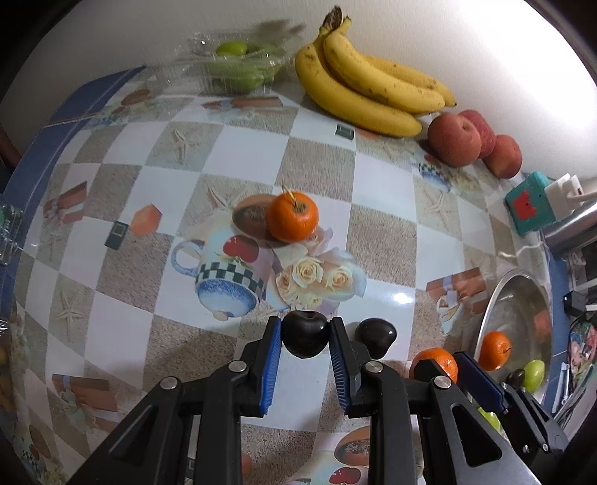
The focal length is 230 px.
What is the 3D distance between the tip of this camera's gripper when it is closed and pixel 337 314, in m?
0.041

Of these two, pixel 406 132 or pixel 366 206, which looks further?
pixel 406 132

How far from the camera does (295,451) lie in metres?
0.127

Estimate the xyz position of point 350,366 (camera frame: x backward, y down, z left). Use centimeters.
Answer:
(-8.0, 3.9, -1.8)

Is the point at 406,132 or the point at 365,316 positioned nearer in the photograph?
the point at 365,316

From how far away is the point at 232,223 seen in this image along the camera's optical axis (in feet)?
0.555

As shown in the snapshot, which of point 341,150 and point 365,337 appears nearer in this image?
point 365,337

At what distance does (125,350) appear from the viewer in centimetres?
12.7

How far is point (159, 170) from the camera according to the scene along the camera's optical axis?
17.0 centimetres

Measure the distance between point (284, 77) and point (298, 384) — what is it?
13.85 inches

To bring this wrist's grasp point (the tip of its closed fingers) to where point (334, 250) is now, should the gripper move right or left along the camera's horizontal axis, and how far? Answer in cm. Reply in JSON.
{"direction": "right", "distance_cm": 2.5}

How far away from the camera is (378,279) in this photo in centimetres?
17.4

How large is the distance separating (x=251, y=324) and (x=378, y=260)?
0.110 m

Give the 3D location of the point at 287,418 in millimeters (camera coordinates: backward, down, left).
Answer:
(-135, 110, 11)

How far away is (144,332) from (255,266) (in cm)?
10.0

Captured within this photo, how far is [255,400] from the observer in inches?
2.65

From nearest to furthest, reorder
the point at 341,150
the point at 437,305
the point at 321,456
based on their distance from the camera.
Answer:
1. the point at 321,456
2. the point at 437,305
3. the point at 341,150

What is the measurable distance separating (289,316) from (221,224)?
0.094 metres

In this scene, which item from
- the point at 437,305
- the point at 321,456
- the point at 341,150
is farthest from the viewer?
the point at 341,150

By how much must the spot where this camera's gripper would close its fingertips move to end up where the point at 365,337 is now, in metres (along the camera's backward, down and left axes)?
(-0.013, 0.015, -0.043)

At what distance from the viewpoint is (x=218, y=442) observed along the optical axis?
0.143ft

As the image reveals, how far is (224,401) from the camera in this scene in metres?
0.060

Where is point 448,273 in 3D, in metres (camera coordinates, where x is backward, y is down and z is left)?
(-0.187, 0.010, -0.140)

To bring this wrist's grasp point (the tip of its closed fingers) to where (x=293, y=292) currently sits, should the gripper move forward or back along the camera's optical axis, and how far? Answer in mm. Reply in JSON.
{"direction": "forward", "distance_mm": 31}

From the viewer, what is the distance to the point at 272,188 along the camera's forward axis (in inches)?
7.16

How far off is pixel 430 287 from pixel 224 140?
234 mm

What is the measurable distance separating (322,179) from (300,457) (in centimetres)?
22.8
